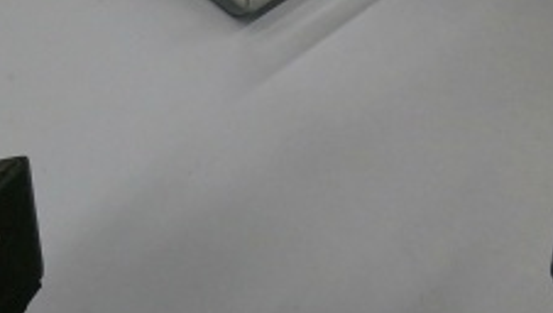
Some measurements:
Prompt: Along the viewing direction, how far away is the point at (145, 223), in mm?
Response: 157 mm from the camera.

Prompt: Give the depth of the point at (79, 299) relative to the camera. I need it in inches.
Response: About 5.7 in.

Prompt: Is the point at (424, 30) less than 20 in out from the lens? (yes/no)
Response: Yes

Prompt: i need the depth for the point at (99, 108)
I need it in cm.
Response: It's about 18.0 cm away.

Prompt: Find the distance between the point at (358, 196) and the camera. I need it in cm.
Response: The depth is 16.1 cm.

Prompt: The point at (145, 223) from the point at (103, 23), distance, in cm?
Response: Close to 8.9 cm.

